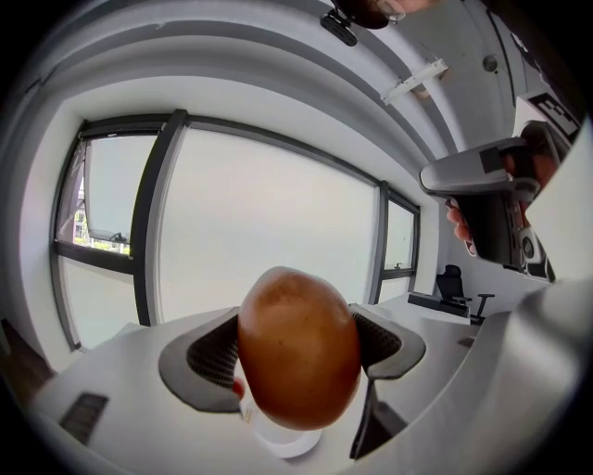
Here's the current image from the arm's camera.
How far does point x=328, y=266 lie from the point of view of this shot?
986 mm
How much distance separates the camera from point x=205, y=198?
659 mm
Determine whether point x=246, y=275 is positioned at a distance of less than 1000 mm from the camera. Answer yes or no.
Yes
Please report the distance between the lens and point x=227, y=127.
644 mm
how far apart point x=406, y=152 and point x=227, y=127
1374 mm
